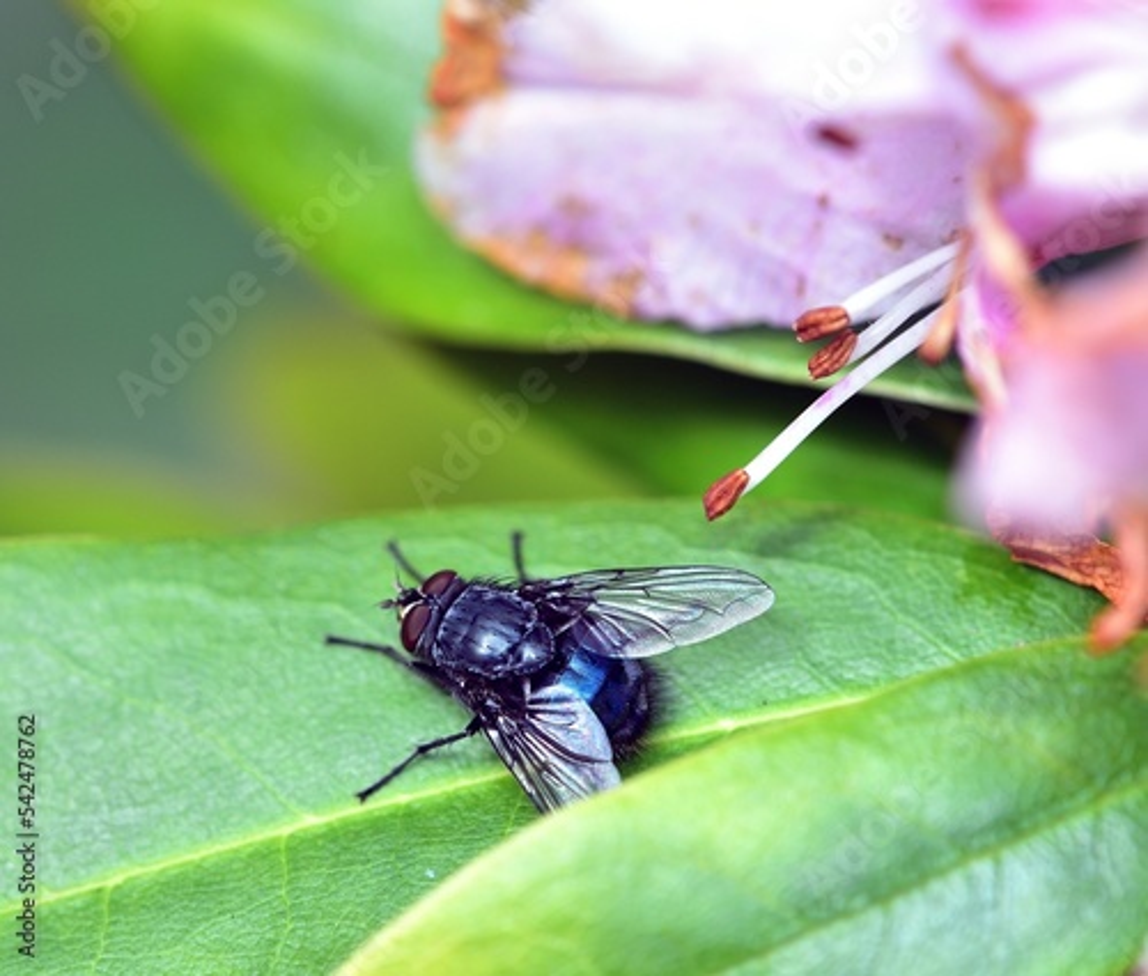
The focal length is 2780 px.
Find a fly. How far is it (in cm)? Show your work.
Pixel: (556, 657)
Endpoints: (327, 639), (772, 602)
Apparent size = √((772 - 327)² + (639 - 602)²) = 447 px
True size ≈ 1.8 cm
Distance = focal length × true size / apparent size = 2780 × 1.8 / 447 = 11.2 cm
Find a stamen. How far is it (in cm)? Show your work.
Pixel: (811, 419)
Endpoints: (706, 510), (935, 313)
Apparent size = √((935 - 706)² + (510 - 313)²) = 302 px
True size ≈ 1.1 cm
Distance = focal length × true size / apparent size = 2780 × 1.1 / 302 = 10.1 cm
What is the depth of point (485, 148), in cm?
12.1
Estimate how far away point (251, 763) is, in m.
0.107
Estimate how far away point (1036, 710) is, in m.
0.093
